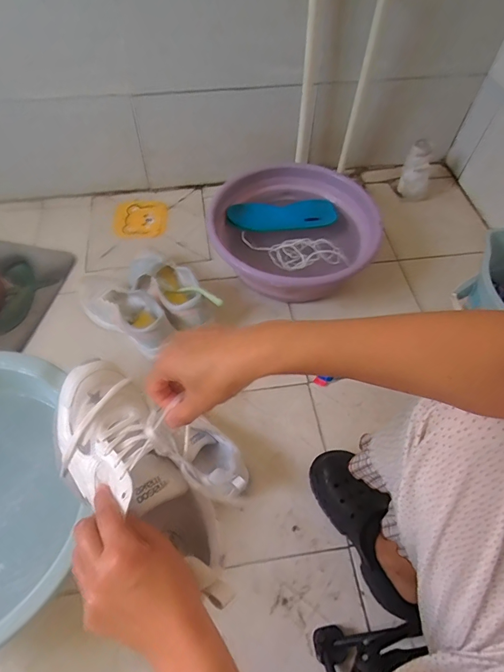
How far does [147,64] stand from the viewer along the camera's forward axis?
0.876 metres

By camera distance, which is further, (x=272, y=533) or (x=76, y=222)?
(x=76, y=222)

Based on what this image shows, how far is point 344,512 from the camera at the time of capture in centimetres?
63.1

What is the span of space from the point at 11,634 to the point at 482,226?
4.024ft

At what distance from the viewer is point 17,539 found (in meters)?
0.546

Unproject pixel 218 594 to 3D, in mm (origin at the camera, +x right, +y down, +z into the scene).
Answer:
(-29, 221, 343)

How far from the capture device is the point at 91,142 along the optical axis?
0.988 m

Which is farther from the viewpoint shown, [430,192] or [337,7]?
[430,192]

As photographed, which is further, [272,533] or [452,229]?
[452,229]

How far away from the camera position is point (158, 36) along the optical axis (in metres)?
0.843

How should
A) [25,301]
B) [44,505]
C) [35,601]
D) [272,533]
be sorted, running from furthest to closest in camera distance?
[25,301]
[272,533]
[44,505]
[35,601]

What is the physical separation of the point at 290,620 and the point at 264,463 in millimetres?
241

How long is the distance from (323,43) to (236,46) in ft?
0.678

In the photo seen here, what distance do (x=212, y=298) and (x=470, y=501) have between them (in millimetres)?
564

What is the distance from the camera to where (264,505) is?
0.679 meters

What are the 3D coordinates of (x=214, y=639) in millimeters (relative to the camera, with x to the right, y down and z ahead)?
(-28, 225, 297)

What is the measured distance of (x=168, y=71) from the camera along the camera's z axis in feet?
2.941

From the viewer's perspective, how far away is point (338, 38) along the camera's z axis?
933 mm

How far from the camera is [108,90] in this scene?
0.901 meters

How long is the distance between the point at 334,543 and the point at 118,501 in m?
0.448

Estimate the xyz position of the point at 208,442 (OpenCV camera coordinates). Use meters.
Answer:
(-0.075, 0.183, 0.687)

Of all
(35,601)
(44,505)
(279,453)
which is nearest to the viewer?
(35,601)

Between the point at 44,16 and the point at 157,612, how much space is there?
100.7 cm
